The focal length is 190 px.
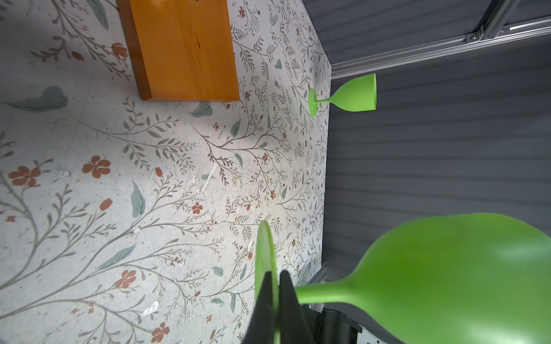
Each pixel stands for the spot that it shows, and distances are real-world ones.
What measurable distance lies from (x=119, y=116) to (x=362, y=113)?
0.762 meters

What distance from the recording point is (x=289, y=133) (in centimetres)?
44.5

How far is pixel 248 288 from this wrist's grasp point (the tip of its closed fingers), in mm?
273

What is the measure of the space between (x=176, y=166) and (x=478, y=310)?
237 millimetres

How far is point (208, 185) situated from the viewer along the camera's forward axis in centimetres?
24.9

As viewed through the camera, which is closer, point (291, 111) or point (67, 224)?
point (67, 224)

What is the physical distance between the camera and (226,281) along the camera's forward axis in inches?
11.08

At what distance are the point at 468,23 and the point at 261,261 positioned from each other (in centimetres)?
84.9

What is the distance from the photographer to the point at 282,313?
0.069 metres

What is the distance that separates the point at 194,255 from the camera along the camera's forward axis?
0.233 m

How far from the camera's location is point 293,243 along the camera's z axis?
19.03 inches

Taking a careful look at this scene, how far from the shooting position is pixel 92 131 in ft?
0.489

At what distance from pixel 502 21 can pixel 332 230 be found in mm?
744

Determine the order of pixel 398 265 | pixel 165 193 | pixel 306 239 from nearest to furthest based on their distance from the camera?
pixel 398 265, pixel 165 193, pixel 306 239

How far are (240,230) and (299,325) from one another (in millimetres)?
253

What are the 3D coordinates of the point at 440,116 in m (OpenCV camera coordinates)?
(0.534, -0.167, 0.624)

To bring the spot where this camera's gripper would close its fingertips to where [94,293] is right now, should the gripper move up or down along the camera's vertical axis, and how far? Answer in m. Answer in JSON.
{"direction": "down", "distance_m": 0.041}

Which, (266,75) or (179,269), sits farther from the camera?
(266,75)

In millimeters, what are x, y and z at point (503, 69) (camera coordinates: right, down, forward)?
(666, -280, 563)

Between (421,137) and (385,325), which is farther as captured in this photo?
(421,137)

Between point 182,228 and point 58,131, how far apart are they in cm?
13.0

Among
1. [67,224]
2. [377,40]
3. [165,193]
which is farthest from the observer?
[377,40]

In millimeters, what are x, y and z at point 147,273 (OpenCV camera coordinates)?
(-124, 92, 187)

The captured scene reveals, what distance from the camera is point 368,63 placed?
73.2 centimetres

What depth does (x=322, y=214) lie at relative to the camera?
691mm

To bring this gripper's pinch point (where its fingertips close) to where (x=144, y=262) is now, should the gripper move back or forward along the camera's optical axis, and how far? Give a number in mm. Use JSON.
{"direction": "forward", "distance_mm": 89}

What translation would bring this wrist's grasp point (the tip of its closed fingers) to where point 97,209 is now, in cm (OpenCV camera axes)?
(-14.1, -2.2, 5.8)
